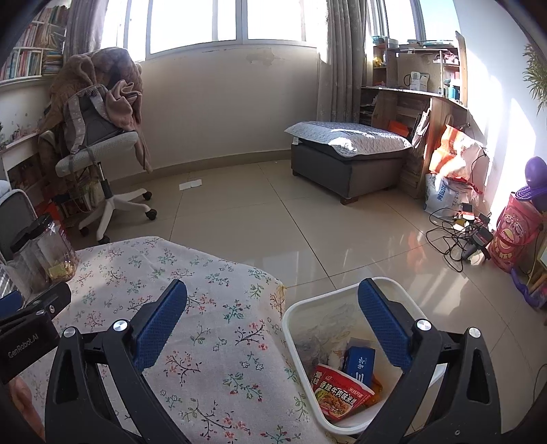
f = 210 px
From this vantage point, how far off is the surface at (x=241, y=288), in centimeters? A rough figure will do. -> Roughly 33cm.
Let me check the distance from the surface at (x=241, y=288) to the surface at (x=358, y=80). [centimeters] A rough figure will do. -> Roughly 176cm.
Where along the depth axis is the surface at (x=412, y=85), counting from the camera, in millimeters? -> Roughly 1102mm.
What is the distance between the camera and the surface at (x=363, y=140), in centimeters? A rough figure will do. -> Roughly 93cm.
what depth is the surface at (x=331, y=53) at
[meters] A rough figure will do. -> Roughly 1.13m.
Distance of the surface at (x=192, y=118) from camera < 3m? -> Yes.
